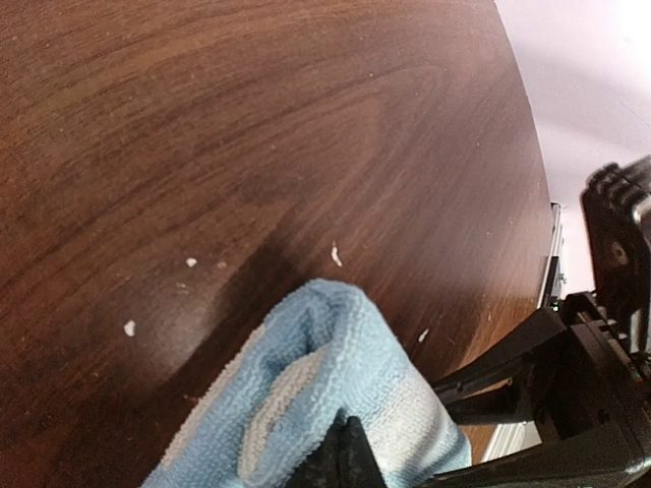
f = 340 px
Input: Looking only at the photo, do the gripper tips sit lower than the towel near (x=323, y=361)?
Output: yes
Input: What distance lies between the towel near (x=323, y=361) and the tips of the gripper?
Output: ~3 centimeters
